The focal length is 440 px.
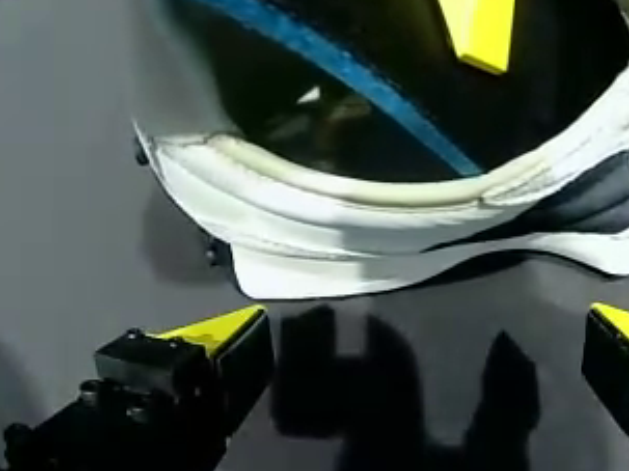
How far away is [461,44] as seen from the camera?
0.258 feet

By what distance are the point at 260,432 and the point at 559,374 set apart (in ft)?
0.412

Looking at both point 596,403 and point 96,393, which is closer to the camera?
point 96,393

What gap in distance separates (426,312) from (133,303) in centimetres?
13.1

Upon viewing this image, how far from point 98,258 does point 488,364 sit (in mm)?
184

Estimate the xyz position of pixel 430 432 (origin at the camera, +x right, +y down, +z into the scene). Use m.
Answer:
(0.041, 0.081, 0.161)

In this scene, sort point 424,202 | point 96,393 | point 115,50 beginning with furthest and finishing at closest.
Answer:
point 115,50 > point 424,202 > point 96,393

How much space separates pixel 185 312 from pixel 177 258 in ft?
0.080

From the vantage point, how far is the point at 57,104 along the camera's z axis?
0.757 ft

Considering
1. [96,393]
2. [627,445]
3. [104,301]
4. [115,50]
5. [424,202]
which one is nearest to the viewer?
[96,393]

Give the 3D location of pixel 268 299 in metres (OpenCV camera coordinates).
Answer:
(-0.020, 0.027, 0.184)

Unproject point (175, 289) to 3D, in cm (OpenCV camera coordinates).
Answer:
(-6.3, 2.6, 19.2)

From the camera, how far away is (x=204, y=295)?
0.620 ft

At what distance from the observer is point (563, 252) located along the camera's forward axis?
152mm

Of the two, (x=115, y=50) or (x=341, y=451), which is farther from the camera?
(x=115, y=50)

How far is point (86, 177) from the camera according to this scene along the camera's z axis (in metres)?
0.214

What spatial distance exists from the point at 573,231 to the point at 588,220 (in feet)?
0.034

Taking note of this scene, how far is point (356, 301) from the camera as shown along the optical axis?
0.178 m

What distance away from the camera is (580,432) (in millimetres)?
149

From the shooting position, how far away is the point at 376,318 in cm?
17.6

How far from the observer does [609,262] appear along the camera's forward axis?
148 mm

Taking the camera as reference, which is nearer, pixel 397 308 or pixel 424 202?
pixel 424 202

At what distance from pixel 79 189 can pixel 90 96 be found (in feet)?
0.188
